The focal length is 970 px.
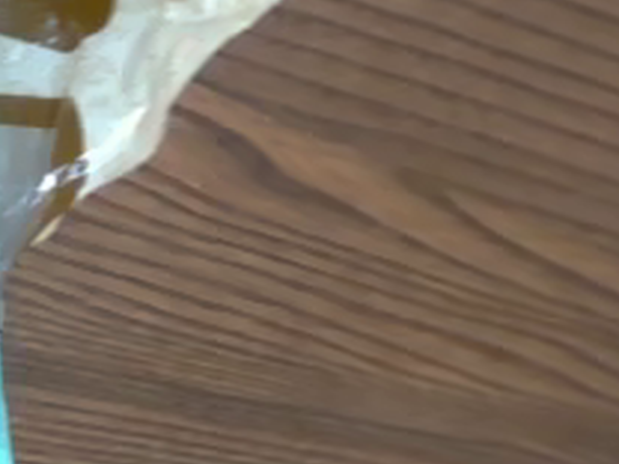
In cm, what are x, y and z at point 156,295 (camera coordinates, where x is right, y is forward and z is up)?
(-3.7, 22.8, -1.5)

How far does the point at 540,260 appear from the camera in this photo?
0.963 feet

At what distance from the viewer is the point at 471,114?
24.9 cm

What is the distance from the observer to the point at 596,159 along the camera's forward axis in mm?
282

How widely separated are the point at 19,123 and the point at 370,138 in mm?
113

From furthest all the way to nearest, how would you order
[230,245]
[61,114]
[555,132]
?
[555,132] → [230,245] → [61,114]

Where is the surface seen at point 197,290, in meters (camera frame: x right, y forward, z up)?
(-0.028, 0.234, -0.014)

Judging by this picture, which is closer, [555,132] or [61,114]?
[61,114]

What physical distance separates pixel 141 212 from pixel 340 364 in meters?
0.087

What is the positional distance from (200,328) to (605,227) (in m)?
0.128

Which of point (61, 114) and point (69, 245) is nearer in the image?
point (61, 114)

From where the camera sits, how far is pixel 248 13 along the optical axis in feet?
0.575

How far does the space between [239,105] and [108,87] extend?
60 millimetres

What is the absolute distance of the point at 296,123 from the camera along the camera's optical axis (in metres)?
0.223

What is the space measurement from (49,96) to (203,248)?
92 mm

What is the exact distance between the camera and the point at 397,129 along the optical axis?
0.239m

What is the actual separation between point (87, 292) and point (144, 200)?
0.026m

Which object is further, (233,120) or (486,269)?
(486,269)

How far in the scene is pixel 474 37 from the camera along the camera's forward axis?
236 mm

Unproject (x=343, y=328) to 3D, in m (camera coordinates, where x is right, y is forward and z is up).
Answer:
(0.008, 0.268, -0.026)

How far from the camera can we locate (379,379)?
287 mm

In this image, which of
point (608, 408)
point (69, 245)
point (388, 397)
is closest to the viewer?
point (69, 245)

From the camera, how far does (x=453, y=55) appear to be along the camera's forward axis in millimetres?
236
